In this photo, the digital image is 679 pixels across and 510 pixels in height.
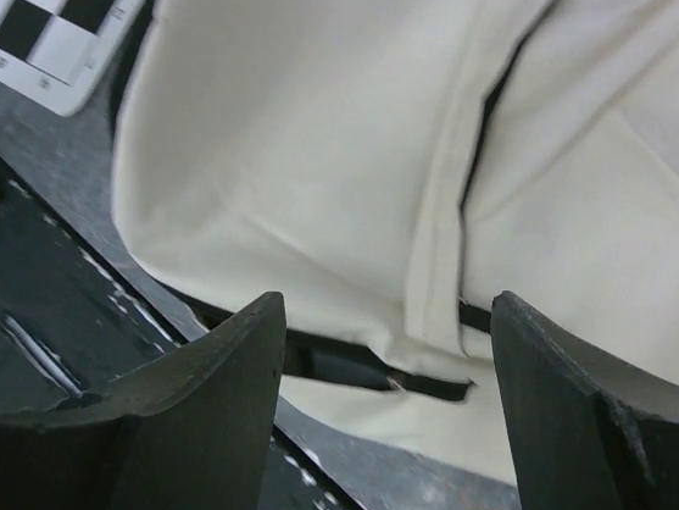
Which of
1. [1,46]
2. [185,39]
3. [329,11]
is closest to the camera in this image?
[185,39]

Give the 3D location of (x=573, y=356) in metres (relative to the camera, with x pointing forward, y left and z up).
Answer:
(0.092, -0.043, -0.019)

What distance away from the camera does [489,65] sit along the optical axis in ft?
0.802

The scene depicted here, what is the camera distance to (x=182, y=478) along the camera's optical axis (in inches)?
3.15

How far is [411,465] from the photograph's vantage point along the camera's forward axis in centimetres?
28.1

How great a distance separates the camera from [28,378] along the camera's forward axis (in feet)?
1.114

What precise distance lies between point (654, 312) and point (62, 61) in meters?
0.378

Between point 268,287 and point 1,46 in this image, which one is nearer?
point 268,287

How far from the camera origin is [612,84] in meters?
0.219

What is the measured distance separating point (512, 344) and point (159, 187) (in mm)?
184

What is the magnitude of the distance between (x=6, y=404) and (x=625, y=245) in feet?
1.179

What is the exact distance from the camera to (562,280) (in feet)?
0.737

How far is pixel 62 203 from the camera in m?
0.352

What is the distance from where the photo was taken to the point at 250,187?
0.972 feet

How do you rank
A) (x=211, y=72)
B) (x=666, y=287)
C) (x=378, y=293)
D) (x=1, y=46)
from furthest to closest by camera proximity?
(x=1, y=46) → (x=378, y=293) → (x=211, y=72) → (x=666, y=287)

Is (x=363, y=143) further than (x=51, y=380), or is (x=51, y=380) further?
(x=51, y=380)

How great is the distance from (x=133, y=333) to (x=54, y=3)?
0.228m

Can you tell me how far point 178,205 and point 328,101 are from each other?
0.331ft

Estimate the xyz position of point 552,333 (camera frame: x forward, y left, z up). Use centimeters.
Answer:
(10.5, -4.4, -1.6)

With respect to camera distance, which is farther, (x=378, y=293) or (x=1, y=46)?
(x=1, y=46)

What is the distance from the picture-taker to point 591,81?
0.223 meters

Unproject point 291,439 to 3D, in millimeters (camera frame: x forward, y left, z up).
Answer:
(300, 26, -103)

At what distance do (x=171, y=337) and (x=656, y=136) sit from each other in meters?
0.280
